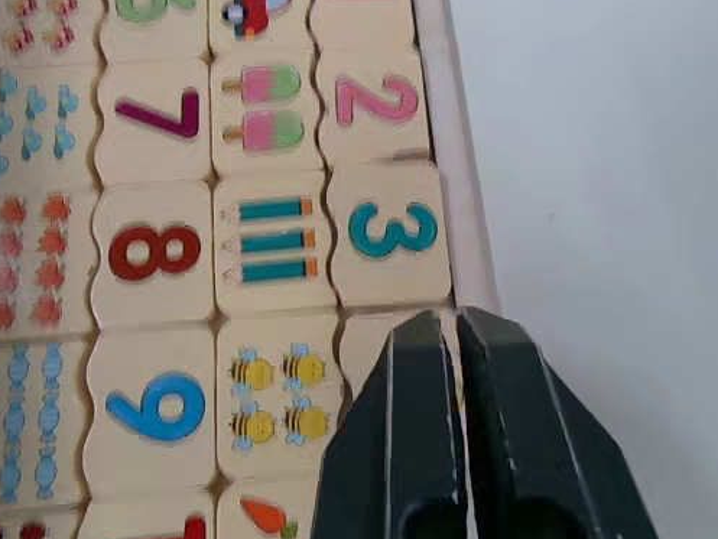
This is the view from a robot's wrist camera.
Looking from the camera, how much further away is the point at <372, 7> than the point at <62, 434>, in centimeters?

3.4 centimeters

How much distance separates the camera from the point at <38, 247>, in centimeters?

13.9 centimeters

What's the depth to the point at <400, 357>, in centimeters?

7.6 centimeters

